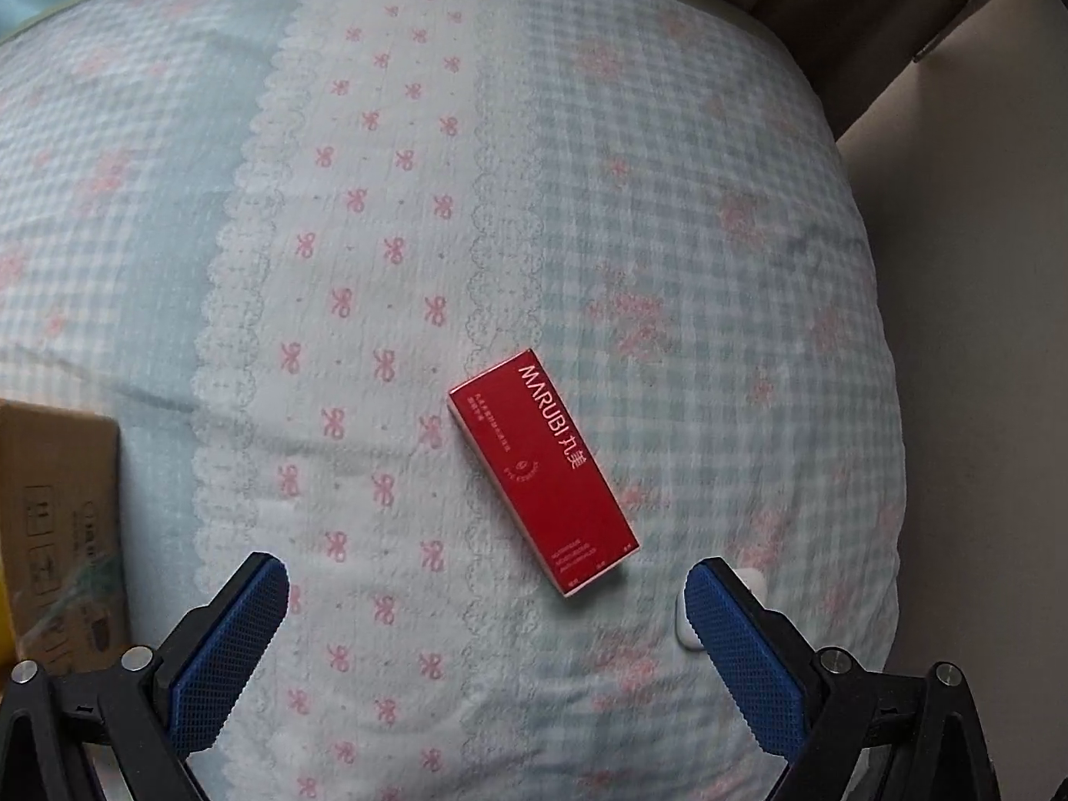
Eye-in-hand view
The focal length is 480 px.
Determine whether the red carton is narrower than 0.019 m.
=> nope
I'd like the real length of the red carton, please.
=> 0.103 m
